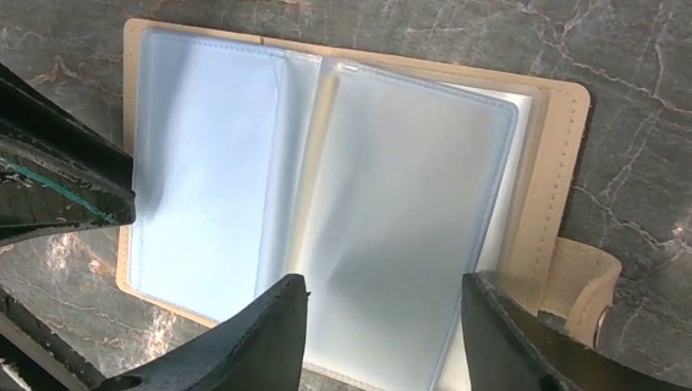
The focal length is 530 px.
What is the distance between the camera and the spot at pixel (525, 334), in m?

0.094m

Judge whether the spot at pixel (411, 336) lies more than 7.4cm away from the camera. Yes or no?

yes

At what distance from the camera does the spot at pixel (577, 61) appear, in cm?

13.6cm

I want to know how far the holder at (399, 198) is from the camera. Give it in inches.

6.2in

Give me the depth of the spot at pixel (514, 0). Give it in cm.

14.2cm

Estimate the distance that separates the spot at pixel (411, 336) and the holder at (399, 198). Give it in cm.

4.3cm

